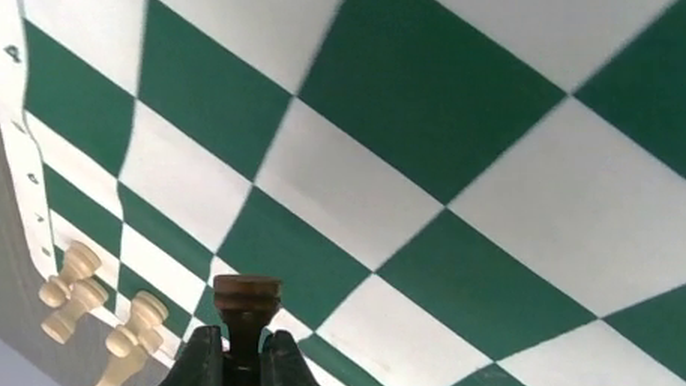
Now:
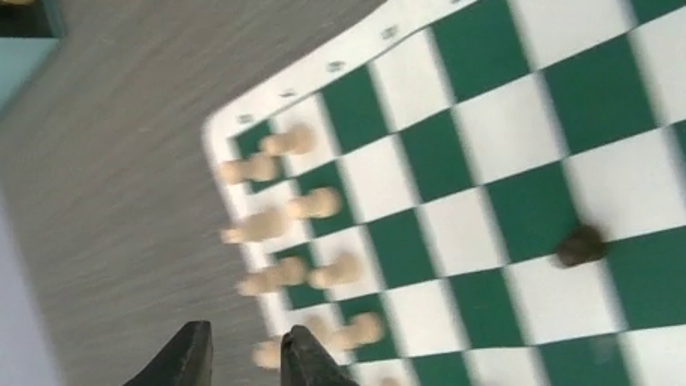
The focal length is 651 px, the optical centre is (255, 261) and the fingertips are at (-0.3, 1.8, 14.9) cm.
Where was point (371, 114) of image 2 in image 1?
[97, 210]
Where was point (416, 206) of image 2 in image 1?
[205, 285]
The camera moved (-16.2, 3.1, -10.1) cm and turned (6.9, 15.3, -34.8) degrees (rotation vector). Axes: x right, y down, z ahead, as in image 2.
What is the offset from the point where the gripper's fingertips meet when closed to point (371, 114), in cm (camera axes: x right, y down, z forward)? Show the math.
Same point in image 1: (97, 210)
Lens distortion: small
Without the rotation = (97, 210) rotated by (-6.9, -15.3, 34.8) degrees = (-49, 140)
Shift in x = -49 − 371 = -420 px
Pixels from centre = -49 − 255 = -304 px
Depth = (focal length × move right − pixels from centre × move ahead) / shift = (651 × (-16.2) − (-304) × (-10.1)) / (-420) = (-10546.2 − 3070.4) / (-420) = -13616.6 / (-420) = 32.4 cm
Right of the camera = (x − centre x) × depth / focal length = (371 − 255) × 32.4 / 651 = 5.8 cm
Down from the camera = (y − centre y) × depth / focal length = (114 − 261) × 32.4 / 651 = -7.3 cm
Offset = (right, down, depth) − fingertips = (5.8, -7.3, 32.4) − (-0.3, 1.8, 14.9) = (6.1, -9.1, 17.5) cm
If I closed now, would that point be between the fingertips? no
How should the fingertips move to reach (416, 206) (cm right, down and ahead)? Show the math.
Same point in image 1: (205, 285)
Lens distortion: small
Without the rotation = (205, 285) rotated by (-6.9, -15.3, 34.8) degrees = (2, 274)
Shift in x = 2 − 416 = -414 px
Pixels from centre = 2 − 255 = -253 px
Depth = (focal length × move right − pixels from centre × move ahead) / shift = (651 × (-16.2) − (-253) × (-10.1)) / (-414) = (-10546.2 − 2555.3) / (-414) = -13101.5 / (-414) = 31.6 cm
Right of the camera = (x − centre x) × depth / focal length = (416 − 255) × 31.6 / 651 = 7.8 cm
Down from the camera = (y − centre y) × depth / focal length = (206 − 261) × 31.6 / 651 = -2.7 cm
Offset = (right, down, depth) − fingertips = (7.8, -2.7, 31.6) − (-0.3, 1.8, 14.9) = (8.1, -4.5, 16.7) cm
If I closed now, would that point be between the fingertips? no
